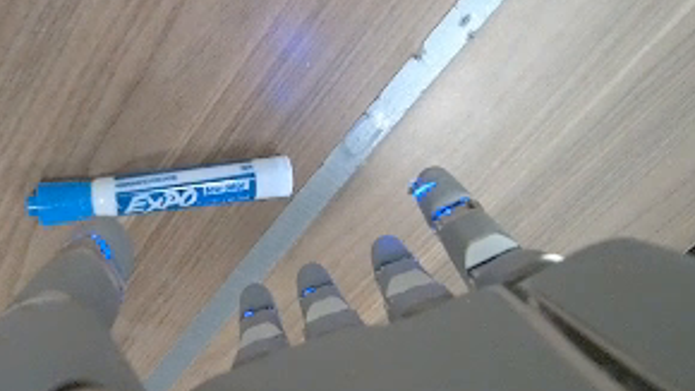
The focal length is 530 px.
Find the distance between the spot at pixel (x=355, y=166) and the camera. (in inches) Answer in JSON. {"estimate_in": 11.2}
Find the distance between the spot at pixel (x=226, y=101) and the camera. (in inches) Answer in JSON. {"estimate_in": 9.3}
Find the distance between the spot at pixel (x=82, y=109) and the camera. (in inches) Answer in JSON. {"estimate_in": 8.2}
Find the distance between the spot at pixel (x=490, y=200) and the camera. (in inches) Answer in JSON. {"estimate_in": 13.2}
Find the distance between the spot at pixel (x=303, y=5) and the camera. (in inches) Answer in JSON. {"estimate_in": 9.0}
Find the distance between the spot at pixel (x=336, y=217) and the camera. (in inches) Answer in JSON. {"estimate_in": 11.7}
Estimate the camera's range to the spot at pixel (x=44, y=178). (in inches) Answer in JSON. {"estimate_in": 8.5}
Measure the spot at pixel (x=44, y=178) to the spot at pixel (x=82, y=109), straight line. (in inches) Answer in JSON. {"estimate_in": 1.4}
